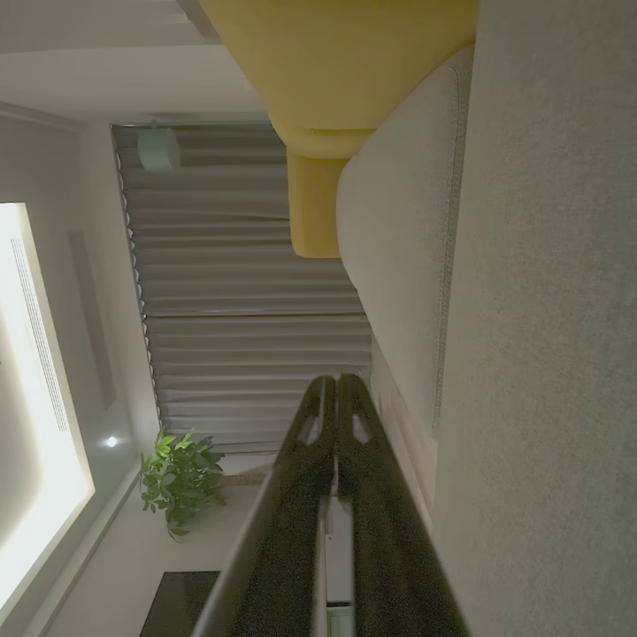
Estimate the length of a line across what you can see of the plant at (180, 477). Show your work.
Actual size ≈ 74.1 cm
Edges: (144, 506), (214, 452)
Size in the image = √((214 − 144)² + (506 − 452)²) = 88 px
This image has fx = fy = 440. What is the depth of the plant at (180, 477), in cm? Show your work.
Depth = focal length × actual size / size in the image = 440 × 74.1 / 88 = 370.5 cm
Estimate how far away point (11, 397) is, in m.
2.896
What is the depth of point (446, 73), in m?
0.539
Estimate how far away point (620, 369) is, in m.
0.171
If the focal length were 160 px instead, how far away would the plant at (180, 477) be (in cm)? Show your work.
Depth = focal length × actual size / size in the image = 160 × 74.1 / 88 = 134.7 cm
